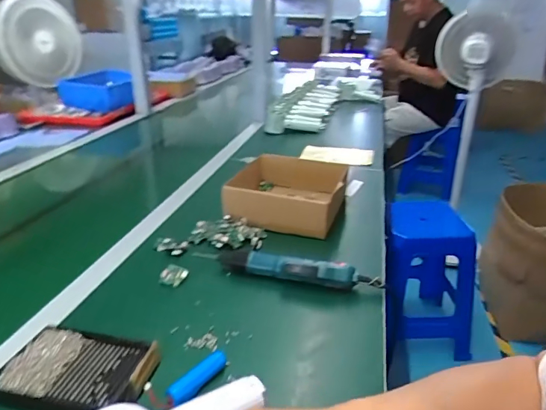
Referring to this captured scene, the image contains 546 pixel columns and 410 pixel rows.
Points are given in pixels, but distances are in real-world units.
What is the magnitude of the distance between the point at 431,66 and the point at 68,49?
1854 millimetres

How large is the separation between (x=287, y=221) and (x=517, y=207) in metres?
1.514

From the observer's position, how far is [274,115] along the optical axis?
1.370 m

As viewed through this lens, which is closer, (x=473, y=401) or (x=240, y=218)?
(x=473, y=401)

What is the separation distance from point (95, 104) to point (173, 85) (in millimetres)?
500

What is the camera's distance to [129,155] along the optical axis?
5.357 ft

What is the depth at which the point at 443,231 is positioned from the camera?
135.4 cm

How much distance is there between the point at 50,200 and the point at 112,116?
393mm

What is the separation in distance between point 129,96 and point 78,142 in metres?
0.285

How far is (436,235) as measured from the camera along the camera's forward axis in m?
1.333

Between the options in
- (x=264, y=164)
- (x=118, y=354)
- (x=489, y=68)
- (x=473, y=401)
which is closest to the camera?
(x=473, y=401)

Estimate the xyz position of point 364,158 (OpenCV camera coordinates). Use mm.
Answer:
(248, -125, 1128)

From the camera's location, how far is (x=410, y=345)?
141.7cm

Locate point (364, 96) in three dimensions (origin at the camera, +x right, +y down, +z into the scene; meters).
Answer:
(0.414, -0.489, 1.880)

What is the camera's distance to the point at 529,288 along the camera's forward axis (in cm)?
145.2

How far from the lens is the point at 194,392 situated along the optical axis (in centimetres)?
42.5

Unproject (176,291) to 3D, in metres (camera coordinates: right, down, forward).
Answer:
(-0.133, 0.120, 0.590)

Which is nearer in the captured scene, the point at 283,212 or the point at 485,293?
the point at 283,212

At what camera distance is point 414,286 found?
177.7 centimetres

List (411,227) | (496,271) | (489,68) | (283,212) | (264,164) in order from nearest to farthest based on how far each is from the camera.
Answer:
1. (283,212)
2. (264,164)
3. (411,227)
4. (496,271)
5. (489,68)

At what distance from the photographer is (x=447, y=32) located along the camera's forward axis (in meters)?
1.758

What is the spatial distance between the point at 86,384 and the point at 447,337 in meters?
1.277

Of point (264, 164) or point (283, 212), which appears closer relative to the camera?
point (283, 212)
